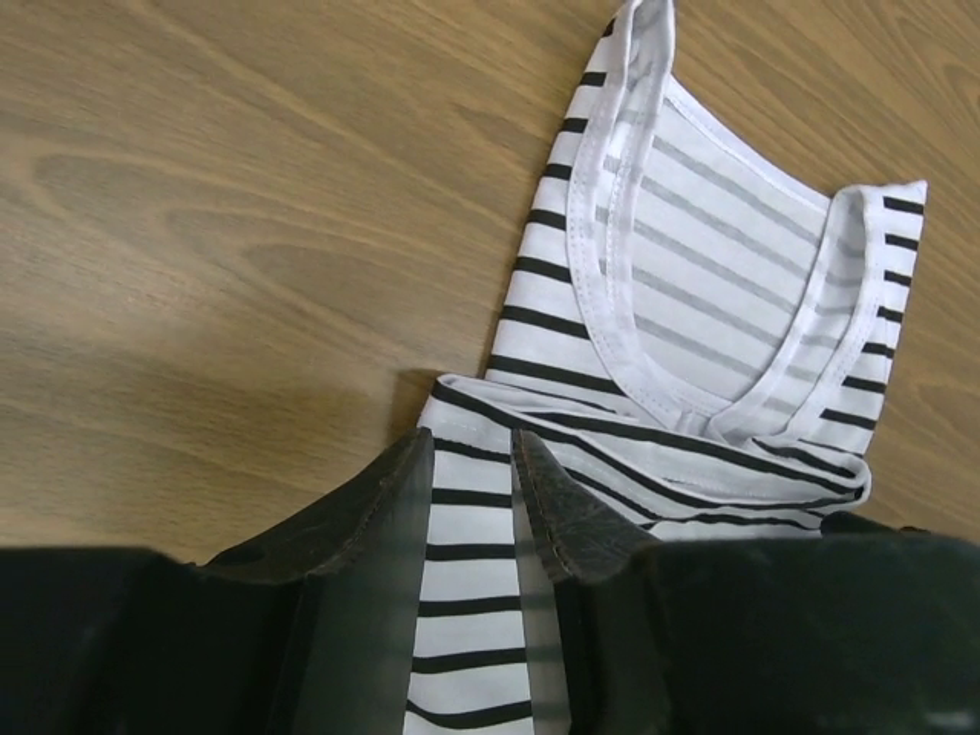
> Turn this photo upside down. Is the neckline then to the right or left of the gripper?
Left.
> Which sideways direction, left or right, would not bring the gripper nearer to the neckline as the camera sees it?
Left.
